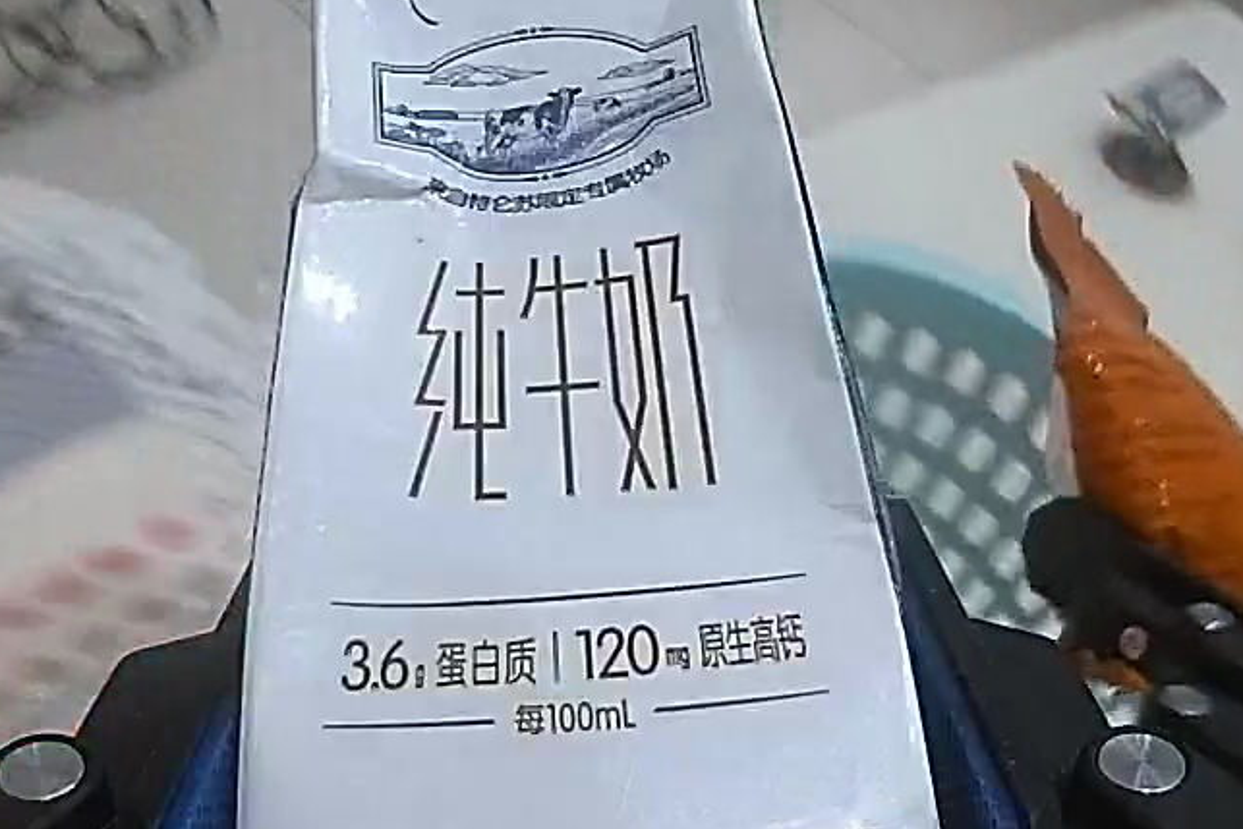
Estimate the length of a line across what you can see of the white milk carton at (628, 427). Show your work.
Real size ≈ 5.3 cm
Opposite edges: (261, 457), (856, 409)
Size in the image = sqrt((856 - 261)^2 + (457 - 409)^2) = 597 px
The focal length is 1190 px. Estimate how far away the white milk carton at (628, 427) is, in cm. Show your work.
Depth = focal length * real size / size in the image = 1190 * 5.3 / 597 = 10.6 cm
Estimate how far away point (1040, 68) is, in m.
1.09
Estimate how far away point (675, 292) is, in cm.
11.1
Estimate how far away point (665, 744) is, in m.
0.08
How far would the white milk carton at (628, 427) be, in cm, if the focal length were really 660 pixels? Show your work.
Depth = focal length * real size / size in the image = 660 * 5.3 / 597 = 5.9 cm
